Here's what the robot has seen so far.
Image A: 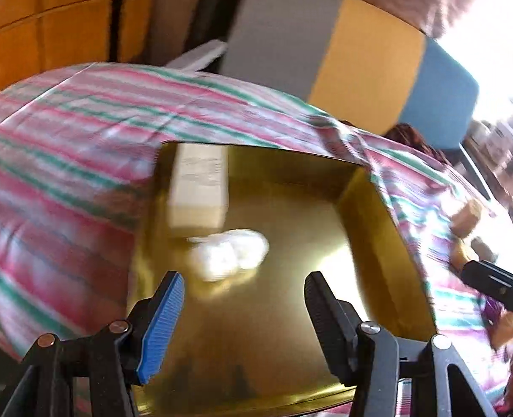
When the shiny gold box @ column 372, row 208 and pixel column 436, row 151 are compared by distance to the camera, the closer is the shiny gold box @ column 372, row 208.
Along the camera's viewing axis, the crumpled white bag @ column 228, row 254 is 22 cm out.
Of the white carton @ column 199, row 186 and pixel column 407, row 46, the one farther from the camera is pixel column 407, row 46.
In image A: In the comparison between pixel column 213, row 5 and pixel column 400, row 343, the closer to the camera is pixel column 400, row 343.
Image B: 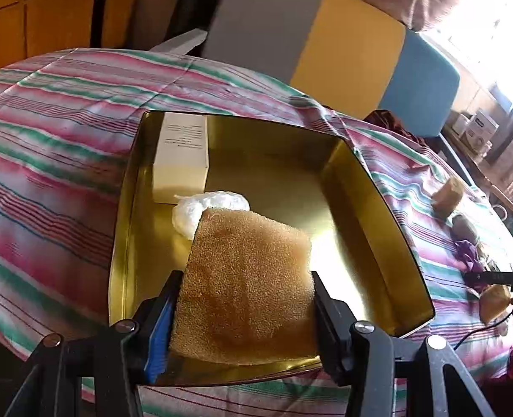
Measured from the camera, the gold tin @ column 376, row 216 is 29 cm away.
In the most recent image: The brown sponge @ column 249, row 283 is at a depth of 10 cm.
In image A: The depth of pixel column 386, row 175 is 46 cm.
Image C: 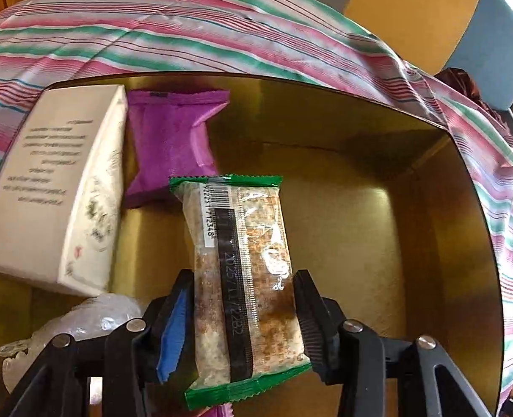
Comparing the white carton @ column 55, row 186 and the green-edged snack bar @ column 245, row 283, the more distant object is the green-edged snack bar.
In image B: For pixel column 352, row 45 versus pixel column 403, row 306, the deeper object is pixel column 352, row 45.
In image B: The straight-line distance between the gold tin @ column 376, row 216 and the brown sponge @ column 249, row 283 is 24 cm.
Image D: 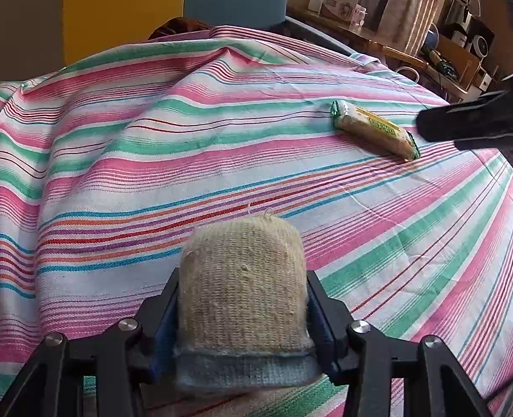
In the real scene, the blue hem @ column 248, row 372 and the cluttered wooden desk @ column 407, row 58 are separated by 118 cm, point to point.
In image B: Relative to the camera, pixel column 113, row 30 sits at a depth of 84 cm.
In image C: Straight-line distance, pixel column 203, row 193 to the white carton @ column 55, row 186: 7 cm.
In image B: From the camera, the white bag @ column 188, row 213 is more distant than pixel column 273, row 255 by 9 cm.
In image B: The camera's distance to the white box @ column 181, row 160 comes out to 22 cm.
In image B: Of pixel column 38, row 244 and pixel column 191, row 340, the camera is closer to pixel column 191, row 340.
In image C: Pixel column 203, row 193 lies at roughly 12 cm from the camera.
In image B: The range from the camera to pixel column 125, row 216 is 20 cm.
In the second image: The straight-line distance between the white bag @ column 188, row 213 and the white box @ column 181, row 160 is 5 cm.
